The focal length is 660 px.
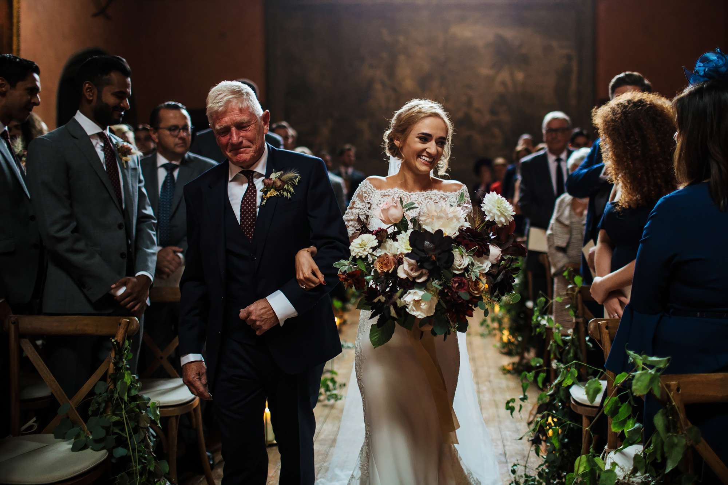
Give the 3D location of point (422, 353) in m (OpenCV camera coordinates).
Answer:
(0.24, 0.46, 2.74)

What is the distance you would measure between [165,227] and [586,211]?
9.31ft

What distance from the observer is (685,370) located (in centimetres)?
203

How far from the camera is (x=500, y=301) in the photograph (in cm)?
252

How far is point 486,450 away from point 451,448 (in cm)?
75

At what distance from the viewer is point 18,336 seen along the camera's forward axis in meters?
2.86

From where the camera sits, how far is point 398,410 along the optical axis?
9.11 feet

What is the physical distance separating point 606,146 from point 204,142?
3246 mm

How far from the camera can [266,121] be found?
2678 mm

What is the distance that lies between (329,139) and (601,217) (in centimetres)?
1019

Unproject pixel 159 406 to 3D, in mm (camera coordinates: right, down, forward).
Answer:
(-1016, 818, 3291)

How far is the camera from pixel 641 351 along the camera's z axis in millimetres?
2168

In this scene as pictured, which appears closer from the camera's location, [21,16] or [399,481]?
[399,481]

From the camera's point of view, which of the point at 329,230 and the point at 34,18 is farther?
the point at 34,18

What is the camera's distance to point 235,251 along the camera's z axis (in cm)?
258

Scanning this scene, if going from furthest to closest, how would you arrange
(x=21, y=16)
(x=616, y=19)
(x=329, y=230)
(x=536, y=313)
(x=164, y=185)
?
(x=616, y=19) > (x=21, y=16) > (x=164, y=185) > (x=536, y=313) > (x=329, y=230)

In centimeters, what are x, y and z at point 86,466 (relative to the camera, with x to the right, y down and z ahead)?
(-103, 84, 247)

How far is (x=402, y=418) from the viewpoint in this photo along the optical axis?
2775mm

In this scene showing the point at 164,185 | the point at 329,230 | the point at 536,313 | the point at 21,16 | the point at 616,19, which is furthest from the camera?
the point at 616,19

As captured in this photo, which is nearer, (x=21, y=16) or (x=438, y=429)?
(x=438, y=429)

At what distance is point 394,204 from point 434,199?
1.10m

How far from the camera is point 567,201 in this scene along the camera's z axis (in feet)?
16.4

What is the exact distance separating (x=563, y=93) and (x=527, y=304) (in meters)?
7.83
